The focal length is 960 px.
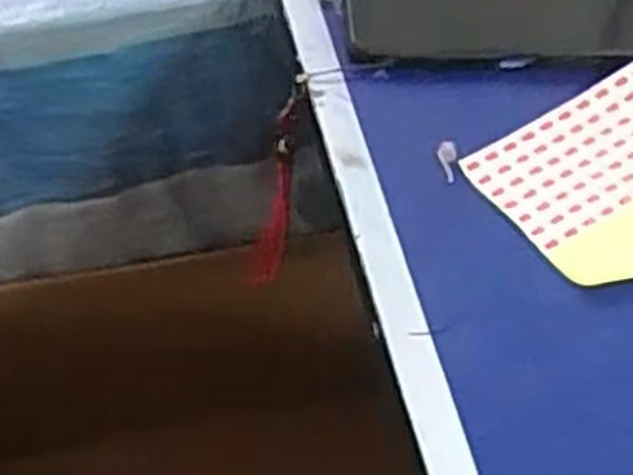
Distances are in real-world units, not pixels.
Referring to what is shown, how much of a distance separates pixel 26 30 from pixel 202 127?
143 millimetres

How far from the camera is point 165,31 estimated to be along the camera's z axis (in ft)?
1.882

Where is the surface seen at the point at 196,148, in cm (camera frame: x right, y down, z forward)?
(-8.2, -6.0, 65.8)

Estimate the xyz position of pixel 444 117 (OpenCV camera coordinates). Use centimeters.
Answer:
(6.3, -5.9, 49.1)

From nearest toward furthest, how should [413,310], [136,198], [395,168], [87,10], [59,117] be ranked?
[413,310] < [395,168] < [87,10] < [59,117] < [136,198]

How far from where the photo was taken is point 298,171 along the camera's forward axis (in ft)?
2.322

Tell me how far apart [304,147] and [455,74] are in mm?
184

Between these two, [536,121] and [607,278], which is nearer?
[607,278]

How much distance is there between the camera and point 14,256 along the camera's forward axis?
69.5cm

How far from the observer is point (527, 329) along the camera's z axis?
422 mm

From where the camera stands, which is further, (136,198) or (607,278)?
(136,198)

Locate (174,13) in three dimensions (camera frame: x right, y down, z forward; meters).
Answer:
(-0.084, -0.132, 0.571)

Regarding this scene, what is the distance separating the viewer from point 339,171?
1.525ft

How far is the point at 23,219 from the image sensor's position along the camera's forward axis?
2.180 feet

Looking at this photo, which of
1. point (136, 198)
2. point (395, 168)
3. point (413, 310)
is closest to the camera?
point (413, 310)

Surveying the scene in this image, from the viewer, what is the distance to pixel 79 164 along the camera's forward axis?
0.640m

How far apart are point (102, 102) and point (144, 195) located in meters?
0.086

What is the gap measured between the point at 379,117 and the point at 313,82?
0.038 metres

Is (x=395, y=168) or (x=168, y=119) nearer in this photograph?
(x=395, y=168)

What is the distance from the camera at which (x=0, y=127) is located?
59.8cm

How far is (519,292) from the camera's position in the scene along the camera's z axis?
0.431m

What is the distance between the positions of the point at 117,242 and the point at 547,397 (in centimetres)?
38.1

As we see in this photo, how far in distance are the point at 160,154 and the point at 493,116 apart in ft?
0.828
